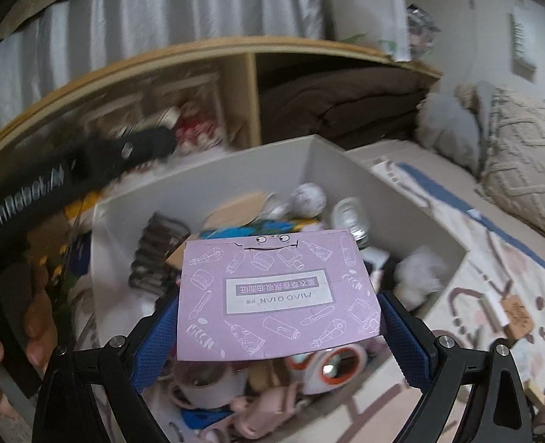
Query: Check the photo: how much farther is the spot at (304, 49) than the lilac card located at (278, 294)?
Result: 0.334 m
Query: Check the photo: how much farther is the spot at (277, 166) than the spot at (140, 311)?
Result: 0.100 m
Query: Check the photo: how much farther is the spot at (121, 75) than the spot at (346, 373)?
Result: 0.142 m
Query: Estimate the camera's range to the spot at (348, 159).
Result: 0.281 m
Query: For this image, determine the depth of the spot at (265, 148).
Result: 0.292 m
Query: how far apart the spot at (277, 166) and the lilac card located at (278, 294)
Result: 0.248 m
